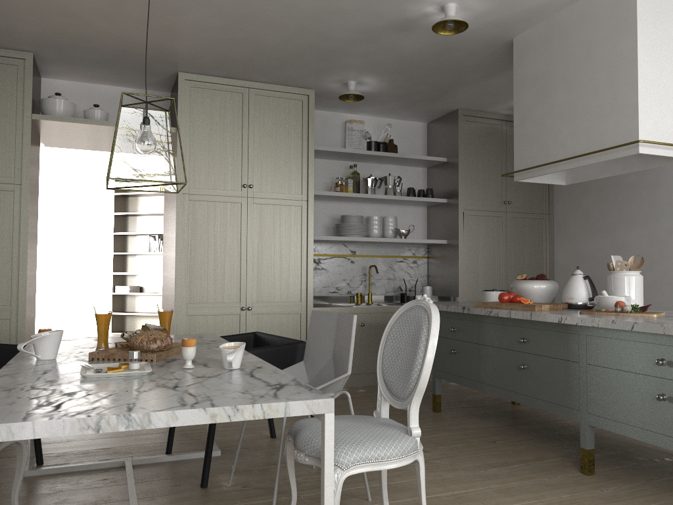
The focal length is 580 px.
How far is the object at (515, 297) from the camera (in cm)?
322.6
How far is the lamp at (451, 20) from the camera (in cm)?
318.2
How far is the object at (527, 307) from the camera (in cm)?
322.5
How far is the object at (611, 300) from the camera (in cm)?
298.6
